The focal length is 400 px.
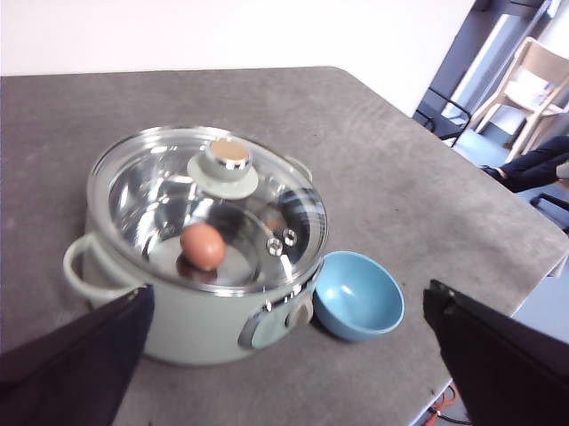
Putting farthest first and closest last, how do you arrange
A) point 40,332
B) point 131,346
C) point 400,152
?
point 400,152, point 40,332, point 131,346

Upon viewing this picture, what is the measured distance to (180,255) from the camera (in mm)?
470

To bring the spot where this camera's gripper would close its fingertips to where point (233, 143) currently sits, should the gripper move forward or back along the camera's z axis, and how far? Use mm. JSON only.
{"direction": "forward", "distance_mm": 256}

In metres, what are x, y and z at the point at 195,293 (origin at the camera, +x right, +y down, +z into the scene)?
(-0.077, 0.064, 0.324)

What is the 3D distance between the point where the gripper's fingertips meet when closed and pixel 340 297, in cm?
41.3

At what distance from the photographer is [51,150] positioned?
579mm

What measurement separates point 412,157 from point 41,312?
30.01 inches

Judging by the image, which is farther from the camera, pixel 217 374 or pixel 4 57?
pixel 4 57

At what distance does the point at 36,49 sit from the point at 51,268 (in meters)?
0.443

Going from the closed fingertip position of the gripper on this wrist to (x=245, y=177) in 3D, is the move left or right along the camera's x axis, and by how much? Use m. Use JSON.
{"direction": "left", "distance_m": 0.043}

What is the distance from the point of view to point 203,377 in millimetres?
413

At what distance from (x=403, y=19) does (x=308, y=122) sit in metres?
0.626

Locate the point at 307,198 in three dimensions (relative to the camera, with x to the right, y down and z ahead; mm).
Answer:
(19, -18, 471)

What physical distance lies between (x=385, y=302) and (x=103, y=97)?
586 mm

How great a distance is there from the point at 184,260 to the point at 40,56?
504 millimetres

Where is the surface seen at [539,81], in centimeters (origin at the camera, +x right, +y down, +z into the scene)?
(154.1, -82.6, 252.0)

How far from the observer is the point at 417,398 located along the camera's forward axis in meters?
0.469

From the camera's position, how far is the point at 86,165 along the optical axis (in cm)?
57.9

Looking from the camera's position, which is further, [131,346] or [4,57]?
[4,57]

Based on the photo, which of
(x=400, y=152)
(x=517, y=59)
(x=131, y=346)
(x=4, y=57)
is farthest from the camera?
(x=517, y=59)

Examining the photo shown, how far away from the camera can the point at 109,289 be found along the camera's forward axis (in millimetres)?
344

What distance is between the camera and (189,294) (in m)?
0.324

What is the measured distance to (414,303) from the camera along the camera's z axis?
22.90 inches

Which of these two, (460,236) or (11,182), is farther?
(460,236)

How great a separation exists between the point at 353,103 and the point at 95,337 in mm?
1003

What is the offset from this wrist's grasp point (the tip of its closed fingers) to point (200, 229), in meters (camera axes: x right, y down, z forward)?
(-0.099, -0.010, 0.306)

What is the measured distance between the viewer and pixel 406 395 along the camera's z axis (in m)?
0.468
